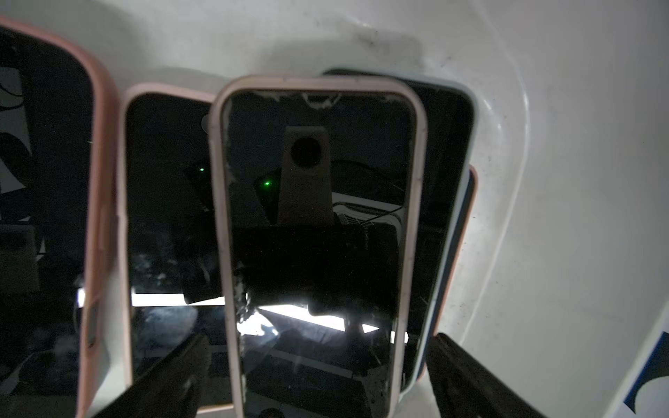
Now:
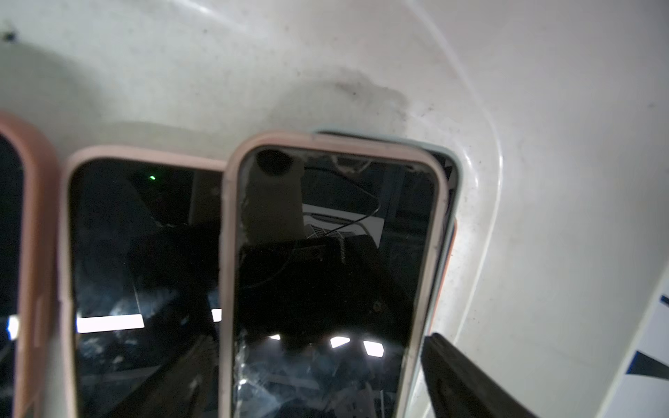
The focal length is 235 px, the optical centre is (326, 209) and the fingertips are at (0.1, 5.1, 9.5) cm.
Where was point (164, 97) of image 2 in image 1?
[200, 45]
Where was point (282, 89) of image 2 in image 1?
[303, 39]
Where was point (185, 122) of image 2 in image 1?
[217, 69]
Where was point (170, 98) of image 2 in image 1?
[204, 46]
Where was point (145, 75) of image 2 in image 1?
[184, 25]
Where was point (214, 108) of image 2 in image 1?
[242, 56]
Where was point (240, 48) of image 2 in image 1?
[265, 1]
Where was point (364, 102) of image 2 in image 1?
[381, 52]
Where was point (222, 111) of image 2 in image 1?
[249, 59]
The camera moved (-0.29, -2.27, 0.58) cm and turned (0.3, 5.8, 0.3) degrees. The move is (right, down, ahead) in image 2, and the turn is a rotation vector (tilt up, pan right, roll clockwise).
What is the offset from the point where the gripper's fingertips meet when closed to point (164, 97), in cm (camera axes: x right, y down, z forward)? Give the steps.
Match in image 1: (200, 45)
Lens distortion: small, but non-square pixels can throw off triangulation
Depth by eye ≈ 7.9 cm
Right of the camera ≈ -5.5 cm
Down from the camera ≈ -3.5 cm
From the fingertips = (right, down, depth) - fingertips = (-5.5, -3.5, 7.9) - (0.1, 5.1, 9.5) = (-5.6, -8.6, -1.6) cm
Between the fingers? no
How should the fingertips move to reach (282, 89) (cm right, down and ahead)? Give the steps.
Match in image 1: (303, 39)
Lens distortion: small, but non-square pixels can throw off triangulation
Depth by eye ≈ 9.1 cm
Right of the camera ≈ -1.7 cm
Down from the camera ≈ -4.3 cm
From the fingertips = (right, down, depth) - fingertips = (-1.7, -4.3, 9.1) - (0.1, 5.1, 9.5) = (-1.8, -9.4, -0.4) cm
Between the fingers? no
